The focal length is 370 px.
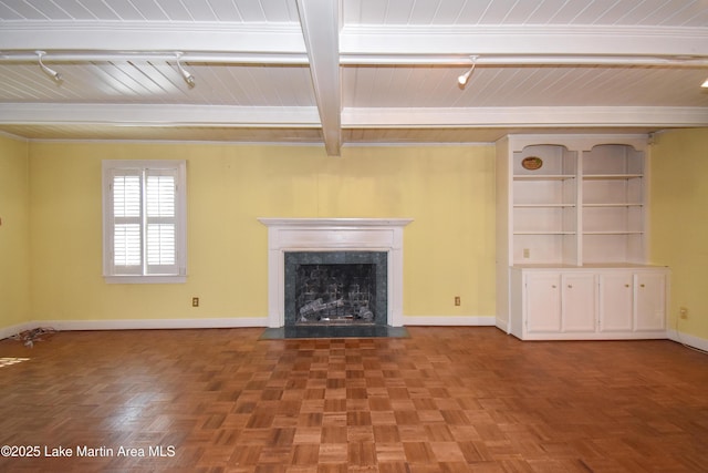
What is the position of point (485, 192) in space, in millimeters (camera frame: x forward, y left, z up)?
(4820, -1702, 575)

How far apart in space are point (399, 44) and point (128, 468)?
287 cm

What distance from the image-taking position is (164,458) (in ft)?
6.87

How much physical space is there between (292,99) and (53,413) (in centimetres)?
305

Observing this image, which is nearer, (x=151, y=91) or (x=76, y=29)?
(x=76, y=29)

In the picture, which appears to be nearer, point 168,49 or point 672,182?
point 168,49

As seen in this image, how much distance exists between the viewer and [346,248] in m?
4.75

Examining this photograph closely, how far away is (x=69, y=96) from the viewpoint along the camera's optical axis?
3.41 m

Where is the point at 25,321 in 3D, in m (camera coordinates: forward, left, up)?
(4.56, 4.03, -1.05)

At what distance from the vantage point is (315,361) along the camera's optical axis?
140 inches

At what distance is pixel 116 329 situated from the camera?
466cm

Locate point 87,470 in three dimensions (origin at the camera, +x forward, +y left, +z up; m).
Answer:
(1.99, 1.43, -1.25)

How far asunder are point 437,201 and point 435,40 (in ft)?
8.84

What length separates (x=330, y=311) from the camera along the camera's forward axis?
16.4 feet

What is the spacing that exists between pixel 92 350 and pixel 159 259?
1.20 metres

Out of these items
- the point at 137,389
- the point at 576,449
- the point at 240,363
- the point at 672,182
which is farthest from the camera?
the point at 672,182

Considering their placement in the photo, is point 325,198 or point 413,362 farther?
point 325,198

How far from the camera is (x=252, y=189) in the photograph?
15.6 ft

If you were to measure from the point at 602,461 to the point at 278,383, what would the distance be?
2232 mm

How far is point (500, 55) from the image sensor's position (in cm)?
239

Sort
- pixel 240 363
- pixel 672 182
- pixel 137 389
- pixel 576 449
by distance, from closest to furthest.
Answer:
pixel 576 449 → pixel 137 389 → pixel 240 363 → pixel 672 182

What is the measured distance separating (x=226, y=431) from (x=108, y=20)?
8.50 feet

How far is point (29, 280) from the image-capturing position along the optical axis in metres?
4.59
